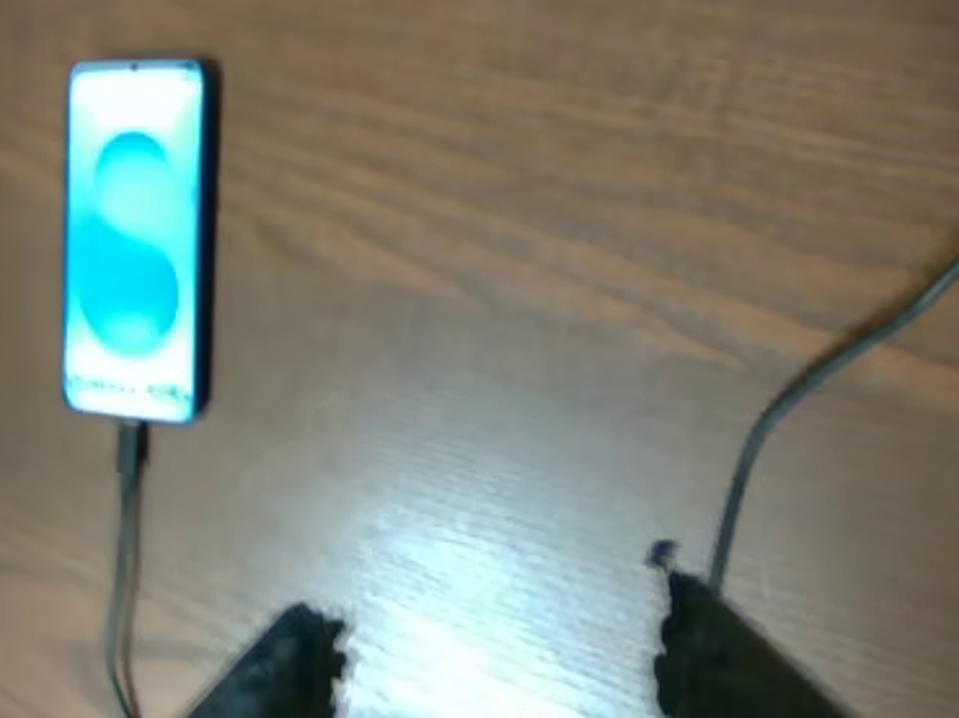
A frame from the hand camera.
(1) Still short of the phone at (138, 241) after the jaws advance 50 centimeters straight ahead?
Solution: No.
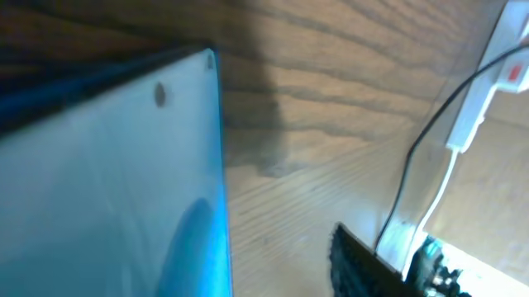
(2) Still short of the socket strip at (506, 41) after the jaws advance 20 centimeters straight ahead?
Solution: Yes.
